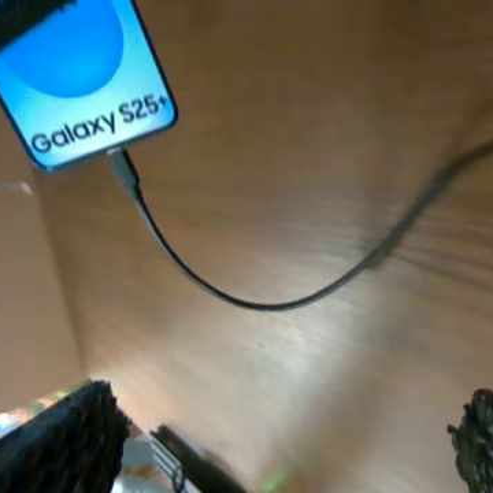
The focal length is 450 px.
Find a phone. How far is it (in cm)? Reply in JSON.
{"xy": [77, 82], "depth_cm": 20.2}
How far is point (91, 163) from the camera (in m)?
0.55
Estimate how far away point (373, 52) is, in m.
0.23
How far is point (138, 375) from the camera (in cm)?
62.7
